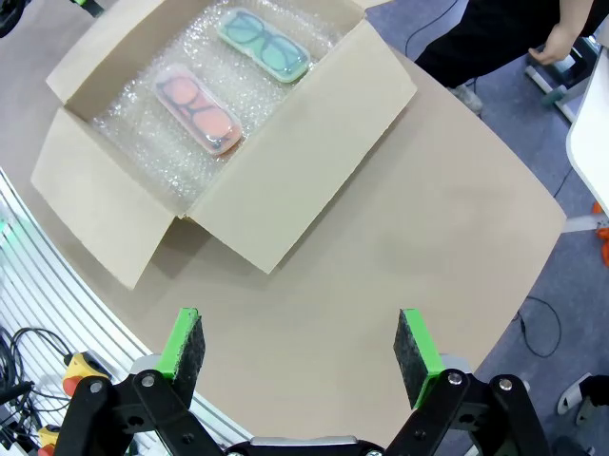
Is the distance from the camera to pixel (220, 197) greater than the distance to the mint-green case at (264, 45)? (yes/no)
No.
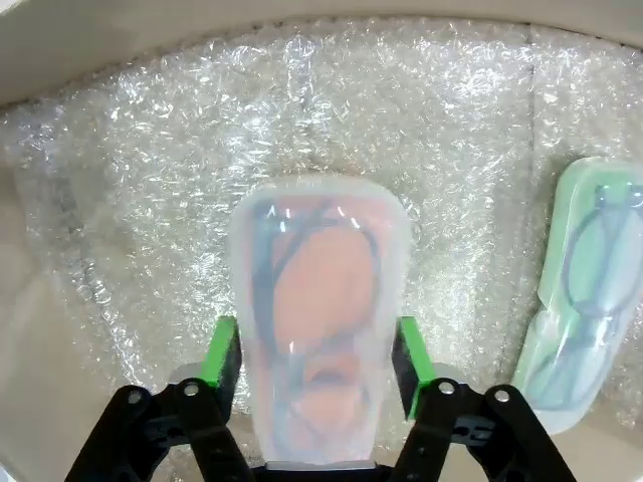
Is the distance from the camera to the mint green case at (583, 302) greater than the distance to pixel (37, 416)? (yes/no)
Yes.
